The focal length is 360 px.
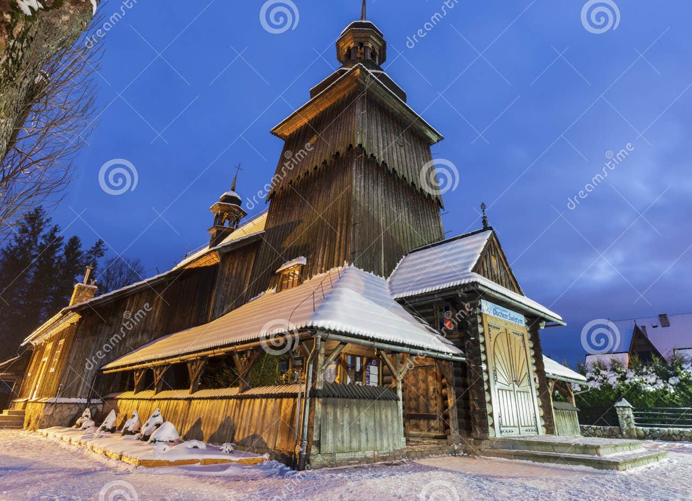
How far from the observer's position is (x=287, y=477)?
6.28 metres

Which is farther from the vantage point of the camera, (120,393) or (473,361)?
(120,393)

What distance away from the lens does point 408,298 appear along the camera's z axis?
11.9 metres

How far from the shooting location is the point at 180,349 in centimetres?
1176

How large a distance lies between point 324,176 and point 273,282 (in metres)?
5.01

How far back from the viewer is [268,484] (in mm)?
5719

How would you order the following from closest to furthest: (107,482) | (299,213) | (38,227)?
(107,482) < (299,213) < (38,227)

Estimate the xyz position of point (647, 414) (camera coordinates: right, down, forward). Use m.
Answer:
(15.15, 8.19, 17.18)

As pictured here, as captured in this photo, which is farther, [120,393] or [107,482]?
[120,393]

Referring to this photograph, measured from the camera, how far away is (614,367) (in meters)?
20.4

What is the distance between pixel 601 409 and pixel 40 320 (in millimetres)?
48933

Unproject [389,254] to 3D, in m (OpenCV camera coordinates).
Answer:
(1.74, 0.18, 14.20)

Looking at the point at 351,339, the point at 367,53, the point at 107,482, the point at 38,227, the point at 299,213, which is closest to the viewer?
the point at 107,482

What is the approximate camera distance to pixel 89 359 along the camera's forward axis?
1783 centimetres

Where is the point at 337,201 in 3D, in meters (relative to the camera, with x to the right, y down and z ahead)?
(-0.27, -1.86, 14.08)

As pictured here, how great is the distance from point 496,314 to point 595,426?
12.1 metres

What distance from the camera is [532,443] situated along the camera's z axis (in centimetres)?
895

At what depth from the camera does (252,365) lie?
30.5ft

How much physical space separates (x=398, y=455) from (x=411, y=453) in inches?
25.3

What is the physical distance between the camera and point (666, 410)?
658 inches

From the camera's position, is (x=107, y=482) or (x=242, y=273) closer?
(x=107, y=482)

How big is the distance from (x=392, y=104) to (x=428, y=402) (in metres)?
13.1

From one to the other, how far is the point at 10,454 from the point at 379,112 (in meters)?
17.0
